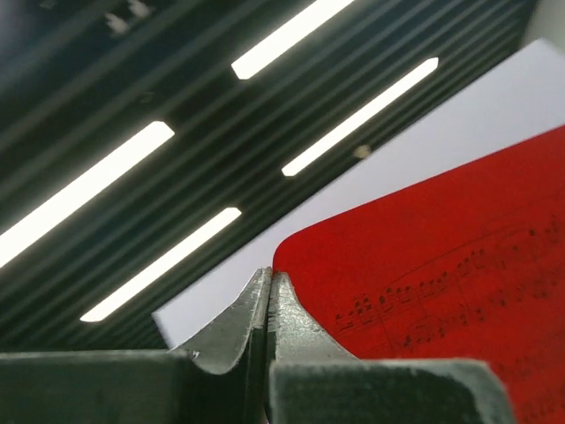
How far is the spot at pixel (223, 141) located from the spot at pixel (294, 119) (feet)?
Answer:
Around 1.8ft
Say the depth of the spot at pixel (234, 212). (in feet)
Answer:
Around 9.9ft
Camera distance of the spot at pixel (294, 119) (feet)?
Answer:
Around 9.1ft
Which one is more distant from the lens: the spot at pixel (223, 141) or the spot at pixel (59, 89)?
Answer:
The spot at pixel (223, 141)
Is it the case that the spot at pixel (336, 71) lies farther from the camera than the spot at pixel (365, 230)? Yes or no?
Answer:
Yes
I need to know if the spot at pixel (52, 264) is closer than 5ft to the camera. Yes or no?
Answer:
No
